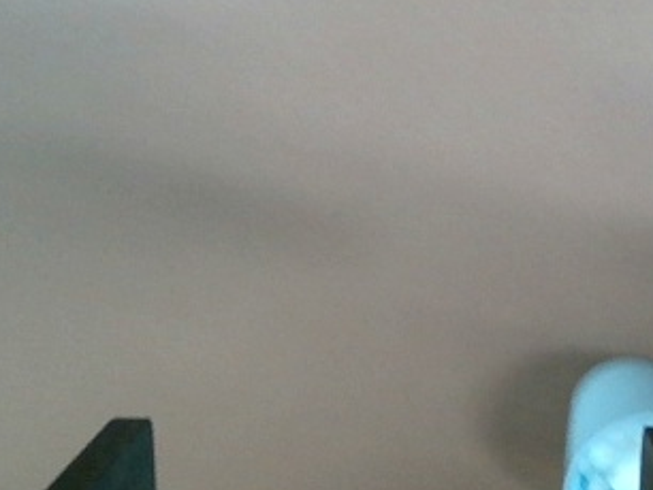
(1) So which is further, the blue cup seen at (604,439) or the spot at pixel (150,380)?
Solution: spot at pixel (150,380)
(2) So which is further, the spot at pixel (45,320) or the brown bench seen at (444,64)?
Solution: spot at pixel (45,320)
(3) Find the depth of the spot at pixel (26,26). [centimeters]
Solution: 41.3
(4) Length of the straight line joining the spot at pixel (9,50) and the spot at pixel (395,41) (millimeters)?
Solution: 188
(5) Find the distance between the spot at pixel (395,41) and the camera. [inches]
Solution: 14.9
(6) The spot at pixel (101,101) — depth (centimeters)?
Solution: 41.5
